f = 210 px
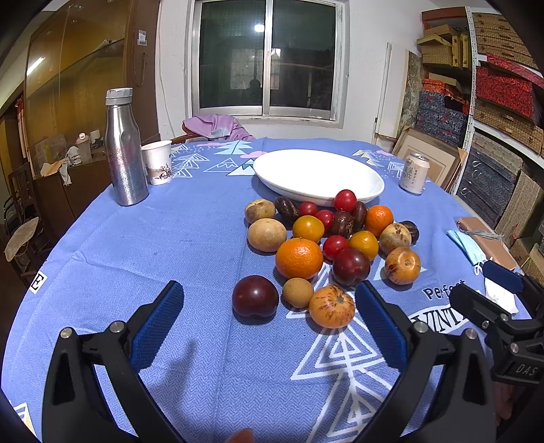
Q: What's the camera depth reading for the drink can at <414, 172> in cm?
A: About 38.5cm
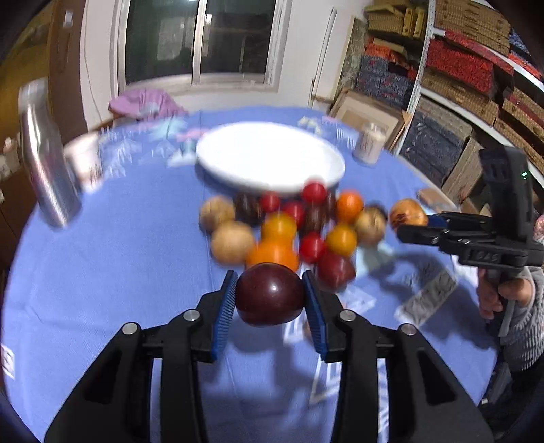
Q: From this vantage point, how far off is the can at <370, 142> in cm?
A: About 40.2cm
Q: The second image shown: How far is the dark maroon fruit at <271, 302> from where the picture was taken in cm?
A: About 10.0cm
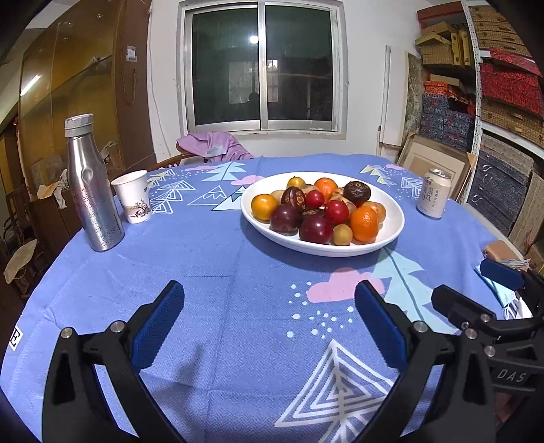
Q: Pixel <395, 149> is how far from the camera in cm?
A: About 138.3cm
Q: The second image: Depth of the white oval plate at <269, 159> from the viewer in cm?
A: About 37.0cm
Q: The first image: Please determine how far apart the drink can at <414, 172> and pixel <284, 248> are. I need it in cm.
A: About 39.4cm
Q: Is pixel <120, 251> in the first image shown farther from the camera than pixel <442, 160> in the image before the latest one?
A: No
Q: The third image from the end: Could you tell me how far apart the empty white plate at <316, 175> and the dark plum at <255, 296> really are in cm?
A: About 33.2cm
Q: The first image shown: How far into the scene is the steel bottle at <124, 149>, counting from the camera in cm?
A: About 27.9cm
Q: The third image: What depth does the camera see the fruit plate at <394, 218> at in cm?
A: About 28.4cm
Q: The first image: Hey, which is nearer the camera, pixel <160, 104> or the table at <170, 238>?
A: The table at <170, 238>
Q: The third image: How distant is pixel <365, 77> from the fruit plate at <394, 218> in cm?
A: About 142.6cm
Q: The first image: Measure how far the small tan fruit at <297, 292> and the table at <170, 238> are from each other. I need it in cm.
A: About 18.3cm
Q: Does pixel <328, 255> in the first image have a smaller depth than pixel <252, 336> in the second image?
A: No
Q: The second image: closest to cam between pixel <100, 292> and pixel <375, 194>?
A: Pixel <100, 292>
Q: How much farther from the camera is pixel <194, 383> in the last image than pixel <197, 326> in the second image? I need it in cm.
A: 5.4cm
